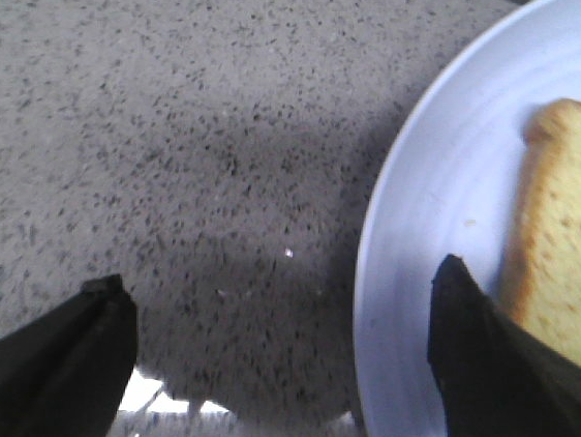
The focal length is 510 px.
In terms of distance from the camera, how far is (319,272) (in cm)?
17.8

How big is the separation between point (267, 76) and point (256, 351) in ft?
0.325

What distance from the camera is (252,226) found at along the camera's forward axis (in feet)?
0.589

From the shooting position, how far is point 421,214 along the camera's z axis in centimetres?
16.9

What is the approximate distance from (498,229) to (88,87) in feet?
0.509

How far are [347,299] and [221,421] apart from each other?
0.190 ft

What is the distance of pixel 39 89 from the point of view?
0.186m

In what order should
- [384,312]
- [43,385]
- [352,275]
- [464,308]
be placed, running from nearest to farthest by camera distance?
1. [43,385]
2. [464,308]
3. [384,312]
4. [352,275]

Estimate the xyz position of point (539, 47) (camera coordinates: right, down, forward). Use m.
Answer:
(0.083, -0.057, 0.168)

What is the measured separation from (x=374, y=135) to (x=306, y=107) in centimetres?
2.7

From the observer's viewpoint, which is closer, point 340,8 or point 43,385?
point 43,385

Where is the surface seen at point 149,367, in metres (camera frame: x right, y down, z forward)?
(-0.047, 0.050, 0.173)

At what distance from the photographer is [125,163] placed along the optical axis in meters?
0.182

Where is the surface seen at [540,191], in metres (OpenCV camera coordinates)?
(0.078, -0.009, 0.159)

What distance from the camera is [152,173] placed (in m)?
0.182

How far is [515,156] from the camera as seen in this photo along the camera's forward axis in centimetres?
17.6

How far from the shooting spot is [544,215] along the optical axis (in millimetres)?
157

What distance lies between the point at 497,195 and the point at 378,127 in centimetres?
4.8

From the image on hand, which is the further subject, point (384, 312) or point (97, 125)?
point (97, 125)

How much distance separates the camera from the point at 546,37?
6.55 inches

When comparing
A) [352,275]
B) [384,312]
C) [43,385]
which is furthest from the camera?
[352,275]

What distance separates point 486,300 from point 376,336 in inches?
2.41
